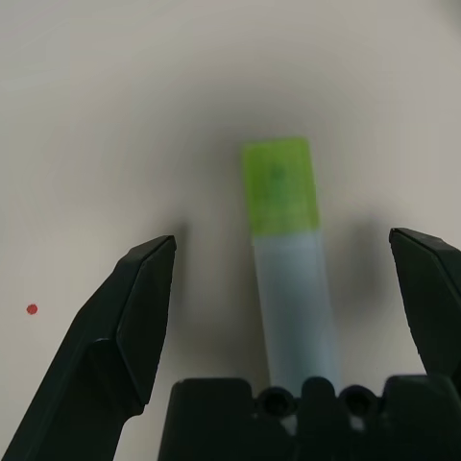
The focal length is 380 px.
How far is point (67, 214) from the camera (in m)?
0.16
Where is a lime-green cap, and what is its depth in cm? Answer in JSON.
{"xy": [279, 187], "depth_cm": 14.0}
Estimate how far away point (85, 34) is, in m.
0.16
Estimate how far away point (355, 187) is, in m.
0.15
